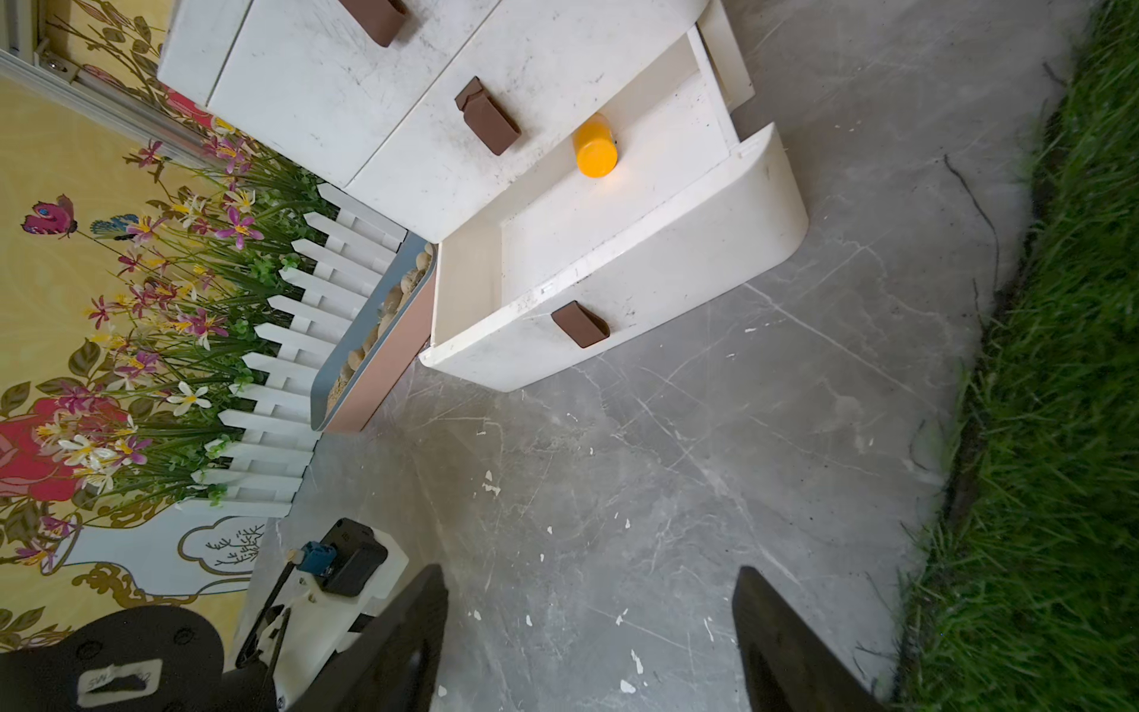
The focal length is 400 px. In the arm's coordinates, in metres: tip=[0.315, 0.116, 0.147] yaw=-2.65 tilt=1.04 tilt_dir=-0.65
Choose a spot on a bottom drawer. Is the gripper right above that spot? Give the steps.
Bottom drawer: at (677, 259)
Going straight down, the gripper lands at: (746, 573)
Error right in the image ~ 0.002 m
Error up in the image ~ 0.144 m
Image right, in the arm's axes = (cos(yaw), sin(yaw)) = (cos(-2.65), sin(-2.65)) = (-0.882, -0.472)
Image up, in the arm's axes = (-sin(yaw), cos(yaw)) = (0.472, -0.882)
Move = error right * image right + error up * image up = 0.002 * (-0.882, -0.472) + 0.144 * (0.472, -0.882) = (0.066, -0.128) m
Target = tip + move = (0.315, 0.116) + (0.066, -0.128) = (0.381, -0.012) m
Distance to move = sqrt(0.066**2 + (-0.128)**2) = 0.144 m
Lined up (within 0.02 m)? 0.144 >= 0.02, so no
